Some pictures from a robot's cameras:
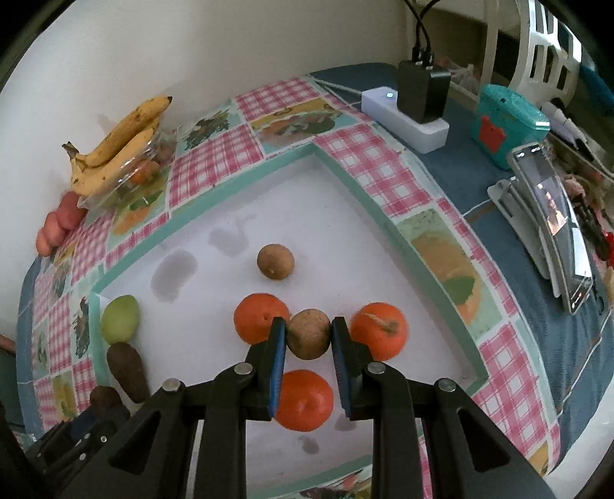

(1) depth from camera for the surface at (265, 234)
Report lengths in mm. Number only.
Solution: 197
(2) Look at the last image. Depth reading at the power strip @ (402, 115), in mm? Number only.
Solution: 207
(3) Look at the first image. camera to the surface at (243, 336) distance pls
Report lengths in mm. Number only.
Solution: 144
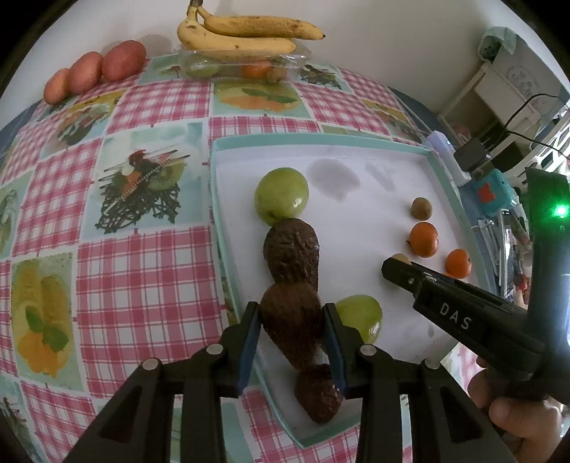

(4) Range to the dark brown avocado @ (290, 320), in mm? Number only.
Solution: 104
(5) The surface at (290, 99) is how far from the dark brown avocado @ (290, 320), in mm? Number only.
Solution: 265
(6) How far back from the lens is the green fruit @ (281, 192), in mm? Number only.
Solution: 144
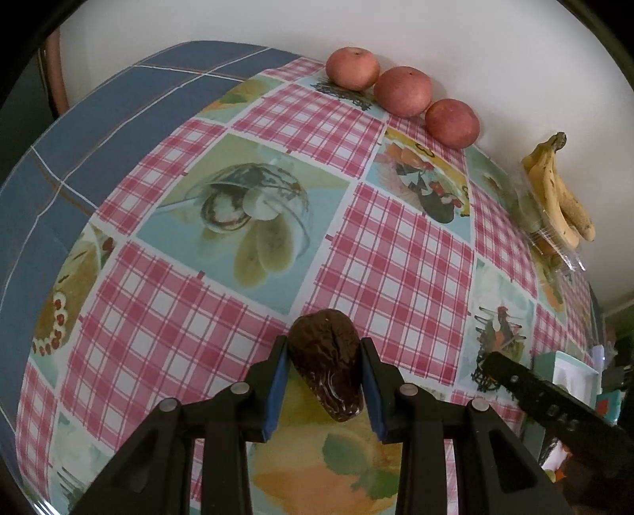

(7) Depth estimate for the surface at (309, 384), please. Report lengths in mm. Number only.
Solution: 107
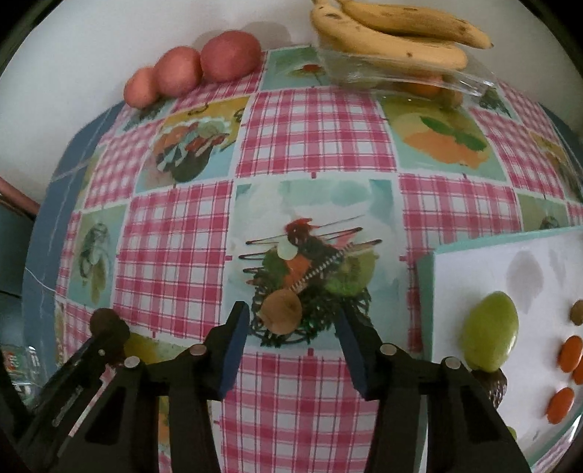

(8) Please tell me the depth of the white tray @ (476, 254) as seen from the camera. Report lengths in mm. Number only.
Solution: 120
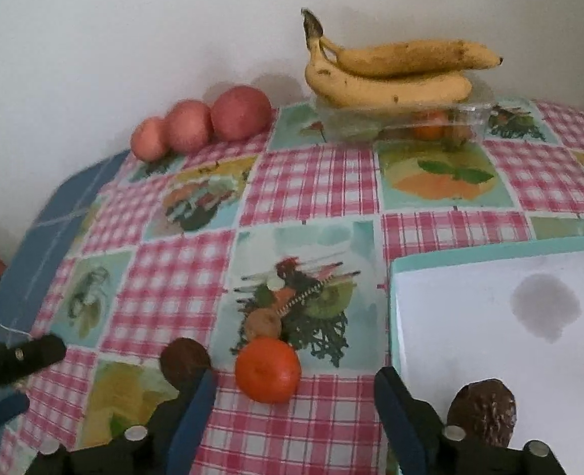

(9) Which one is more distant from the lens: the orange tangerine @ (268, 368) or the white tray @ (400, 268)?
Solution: white tray
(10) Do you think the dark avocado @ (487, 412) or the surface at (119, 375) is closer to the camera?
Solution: dark avocado @ (487, 412)
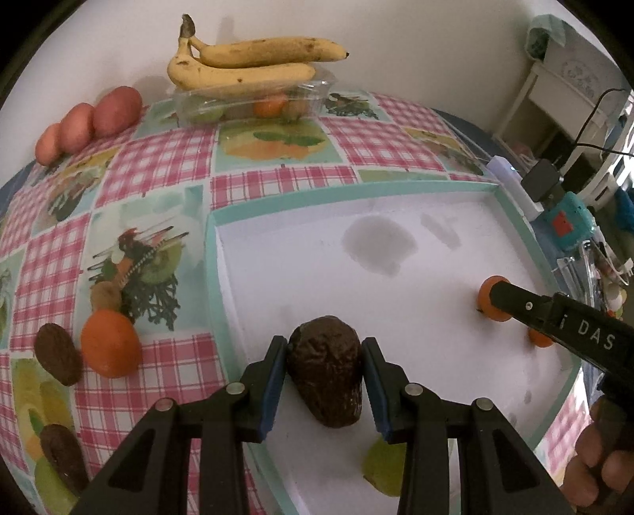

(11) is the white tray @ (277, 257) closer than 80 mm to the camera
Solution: Nope
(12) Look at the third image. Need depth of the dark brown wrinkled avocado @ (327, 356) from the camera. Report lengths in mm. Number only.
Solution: 102
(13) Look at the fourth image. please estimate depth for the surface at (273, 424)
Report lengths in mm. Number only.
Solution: 113
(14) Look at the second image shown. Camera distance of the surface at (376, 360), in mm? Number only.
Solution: 69
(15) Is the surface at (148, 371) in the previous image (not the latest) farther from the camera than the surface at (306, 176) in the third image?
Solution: Yep
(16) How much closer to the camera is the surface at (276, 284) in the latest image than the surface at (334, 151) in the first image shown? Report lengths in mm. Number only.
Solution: 75
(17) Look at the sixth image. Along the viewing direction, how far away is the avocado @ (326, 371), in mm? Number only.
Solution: 101
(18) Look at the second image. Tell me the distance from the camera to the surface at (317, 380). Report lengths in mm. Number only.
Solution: 117
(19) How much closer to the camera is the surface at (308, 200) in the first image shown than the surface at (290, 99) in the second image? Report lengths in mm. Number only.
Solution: 32
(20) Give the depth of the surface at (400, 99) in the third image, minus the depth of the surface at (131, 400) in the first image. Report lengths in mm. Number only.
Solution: 90
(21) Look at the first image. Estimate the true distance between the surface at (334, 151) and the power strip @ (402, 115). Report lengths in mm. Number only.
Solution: 92
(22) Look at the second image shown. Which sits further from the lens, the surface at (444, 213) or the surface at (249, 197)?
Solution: surface at (444, 213)
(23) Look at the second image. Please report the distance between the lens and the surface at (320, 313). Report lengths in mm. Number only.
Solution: 111
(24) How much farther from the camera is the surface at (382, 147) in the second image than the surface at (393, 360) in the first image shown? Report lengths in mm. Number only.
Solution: 83
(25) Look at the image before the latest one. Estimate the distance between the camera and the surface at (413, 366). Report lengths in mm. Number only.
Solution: 161
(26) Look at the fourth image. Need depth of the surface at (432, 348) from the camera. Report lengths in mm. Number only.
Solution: 89
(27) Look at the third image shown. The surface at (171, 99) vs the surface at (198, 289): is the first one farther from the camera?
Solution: Yep
